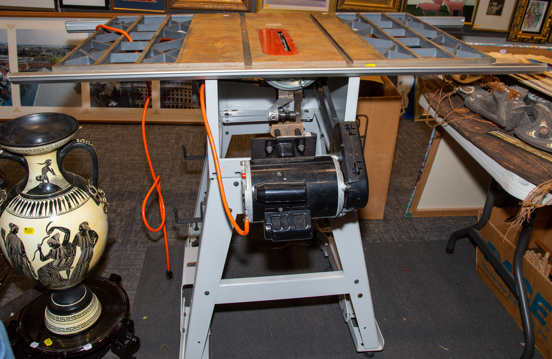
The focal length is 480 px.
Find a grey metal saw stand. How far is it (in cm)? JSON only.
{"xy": [287, 144], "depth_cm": 121.7}
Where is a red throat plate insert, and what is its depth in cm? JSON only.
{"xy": [277, 42], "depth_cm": 134.3}
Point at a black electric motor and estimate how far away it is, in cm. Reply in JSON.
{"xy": [303, 181], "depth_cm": 109.4}
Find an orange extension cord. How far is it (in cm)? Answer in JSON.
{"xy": [151, 166], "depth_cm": 143.3}
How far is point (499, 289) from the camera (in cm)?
165.8
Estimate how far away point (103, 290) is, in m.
1.553
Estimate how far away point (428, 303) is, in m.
1.651
